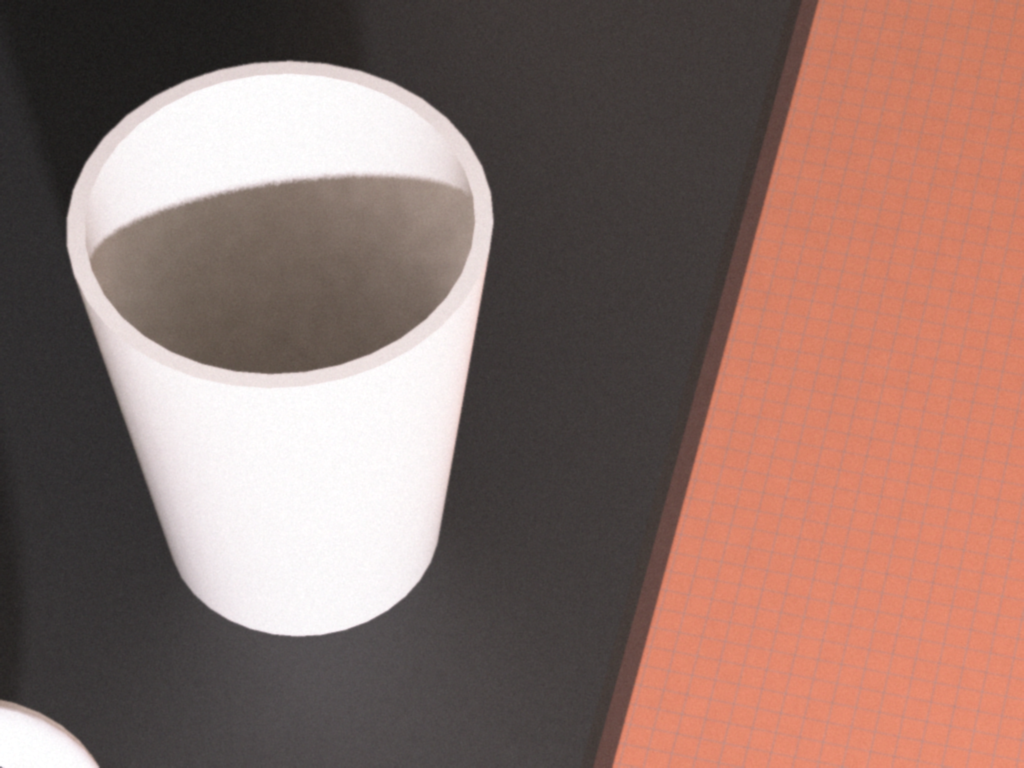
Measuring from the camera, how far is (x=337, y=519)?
0.733 metres

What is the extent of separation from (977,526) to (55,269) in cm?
82.5

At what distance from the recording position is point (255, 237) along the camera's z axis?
760mm

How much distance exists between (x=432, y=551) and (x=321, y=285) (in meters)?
0.053

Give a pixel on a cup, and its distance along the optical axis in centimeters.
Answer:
[284, 279], 76.9 centimeters

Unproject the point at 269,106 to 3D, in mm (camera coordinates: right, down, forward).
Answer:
(-43, -49, 739)

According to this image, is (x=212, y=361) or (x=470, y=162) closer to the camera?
(x=470, y=162)

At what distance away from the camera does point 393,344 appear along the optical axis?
69.7 centimetres

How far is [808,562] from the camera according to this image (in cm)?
158.9

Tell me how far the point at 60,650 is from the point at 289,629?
4.2 centimetres

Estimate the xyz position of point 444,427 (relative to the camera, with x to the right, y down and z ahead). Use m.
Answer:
(-0.012, 0.008, 0.734)

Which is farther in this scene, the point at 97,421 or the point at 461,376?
the point at 97,421

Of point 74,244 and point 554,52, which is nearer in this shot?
point 74,244

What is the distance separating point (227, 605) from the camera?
76.5cm

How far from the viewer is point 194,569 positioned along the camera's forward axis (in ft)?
2.500

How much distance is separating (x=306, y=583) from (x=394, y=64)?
144 mm

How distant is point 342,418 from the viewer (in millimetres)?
704

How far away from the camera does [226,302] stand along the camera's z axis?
0.768 m
